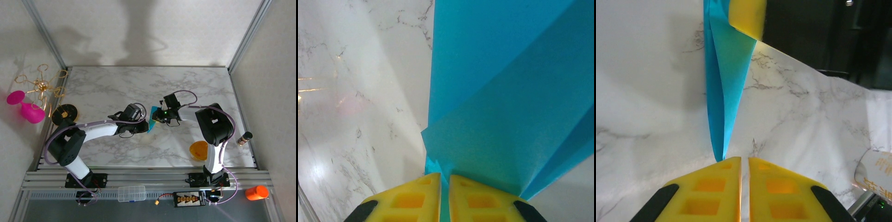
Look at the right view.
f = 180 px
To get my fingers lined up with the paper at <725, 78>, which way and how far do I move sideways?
0.013 m left

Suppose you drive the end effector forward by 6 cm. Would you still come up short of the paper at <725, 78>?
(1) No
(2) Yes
1

